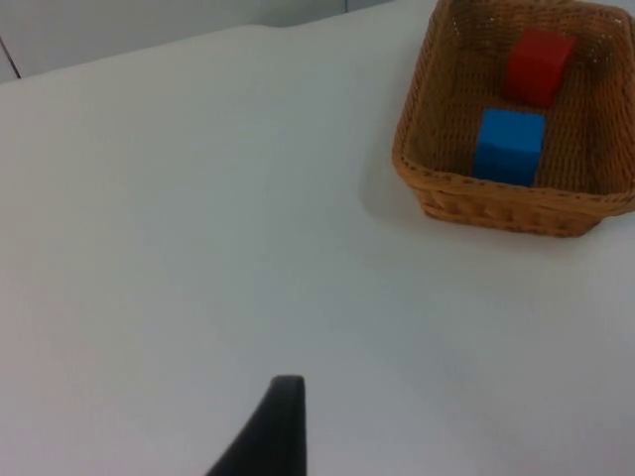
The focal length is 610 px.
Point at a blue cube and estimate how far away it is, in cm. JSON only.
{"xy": [508, 146], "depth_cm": 48.4}
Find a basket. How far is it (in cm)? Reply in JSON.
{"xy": [496, 203], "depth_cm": 47.1}
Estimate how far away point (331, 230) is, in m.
0.520
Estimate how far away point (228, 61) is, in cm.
68.5
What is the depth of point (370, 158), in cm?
57.6
